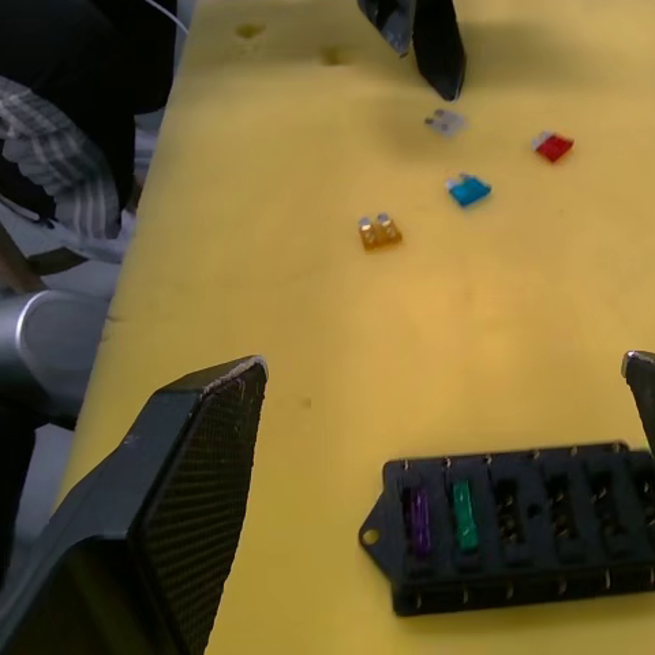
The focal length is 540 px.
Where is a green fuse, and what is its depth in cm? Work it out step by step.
Pixel: (466, 516)
Edges: (459, 480), (469, 552)
Size in the image = sqrt((469 - 459)^2 + (552 - 480)^2) = 73 px
Actual size ≈ 2.2 cm
Distance from the camera = focal length * actual size / size in the image = 540 * 2.2 / 73 = 16.3 cm
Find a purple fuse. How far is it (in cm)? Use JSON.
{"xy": [418, 521], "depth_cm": 16.9}
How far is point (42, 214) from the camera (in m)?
0.826
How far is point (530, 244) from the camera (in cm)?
26.0
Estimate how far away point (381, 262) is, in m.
0.253
